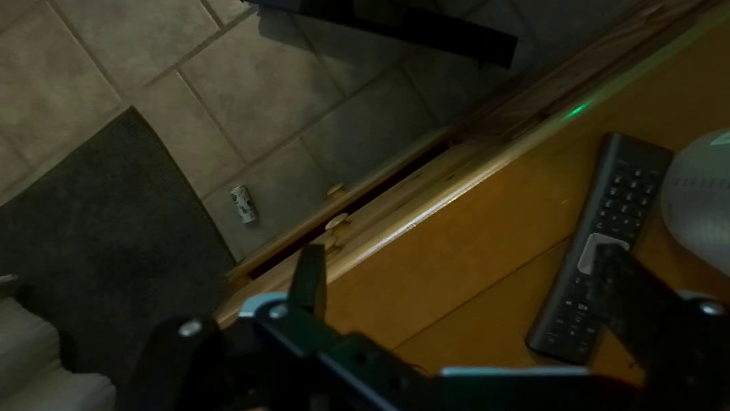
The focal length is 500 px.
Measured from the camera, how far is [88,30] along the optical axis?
1203mm

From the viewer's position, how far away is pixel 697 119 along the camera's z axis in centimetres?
39.5

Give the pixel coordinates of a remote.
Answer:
(580, 292)

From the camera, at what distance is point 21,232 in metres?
1.294

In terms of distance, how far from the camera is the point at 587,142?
39.9 cm

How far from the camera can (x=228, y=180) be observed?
4.116 ft

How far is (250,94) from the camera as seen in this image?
1.216 metres

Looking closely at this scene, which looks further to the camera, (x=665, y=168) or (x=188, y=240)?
(x=188, y=240)

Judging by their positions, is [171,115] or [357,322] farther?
[171,115]

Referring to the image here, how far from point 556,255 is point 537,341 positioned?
72mm

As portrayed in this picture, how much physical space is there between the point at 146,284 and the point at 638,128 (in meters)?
1.231

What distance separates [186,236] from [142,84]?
0.392 meters

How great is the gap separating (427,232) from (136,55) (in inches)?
42.33

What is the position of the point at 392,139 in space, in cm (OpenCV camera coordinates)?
(6.7, -16.3, 122.1)

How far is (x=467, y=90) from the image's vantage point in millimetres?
1192

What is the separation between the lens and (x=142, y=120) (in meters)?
1.237

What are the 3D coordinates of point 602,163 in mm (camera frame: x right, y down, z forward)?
(189, -34, 394)

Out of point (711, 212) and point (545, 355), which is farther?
point (545, 355)
